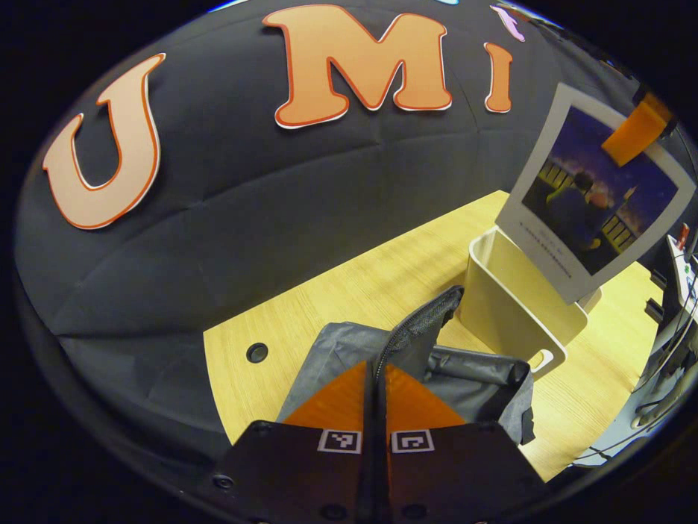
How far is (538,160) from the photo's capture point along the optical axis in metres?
0.182

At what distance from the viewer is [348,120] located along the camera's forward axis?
348 mm

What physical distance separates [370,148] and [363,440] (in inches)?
18.79

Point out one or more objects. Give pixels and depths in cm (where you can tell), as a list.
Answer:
- grey schoolbag (414, 360)
- book (593, 194)
- cream-white bookshelf (512, 301): 26.1 cm
- pale yellow wood-grain desk (340, 301): 54.0 cm

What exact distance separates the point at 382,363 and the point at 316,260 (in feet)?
1.518

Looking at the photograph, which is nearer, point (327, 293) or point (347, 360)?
point (347, 360)

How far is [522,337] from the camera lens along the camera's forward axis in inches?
10.44

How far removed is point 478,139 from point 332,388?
28.11 inches

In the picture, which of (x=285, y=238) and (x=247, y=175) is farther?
(x=285, y=238)

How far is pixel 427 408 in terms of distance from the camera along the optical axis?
81 millimetres

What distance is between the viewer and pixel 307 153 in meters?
0.366

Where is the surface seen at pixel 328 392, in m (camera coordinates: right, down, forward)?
(-0.011, 0.072, 0.101)

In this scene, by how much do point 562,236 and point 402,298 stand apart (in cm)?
36.8

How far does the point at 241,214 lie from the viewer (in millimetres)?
390

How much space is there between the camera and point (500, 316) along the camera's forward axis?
0.298m

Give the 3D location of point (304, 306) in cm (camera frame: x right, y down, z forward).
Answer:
(-10.6, 11.9, 55.0)

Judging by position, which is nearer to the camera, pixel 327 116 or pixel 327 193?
pixel 327 116

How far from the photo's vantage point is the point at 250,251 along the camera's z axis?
45.4 centimetres
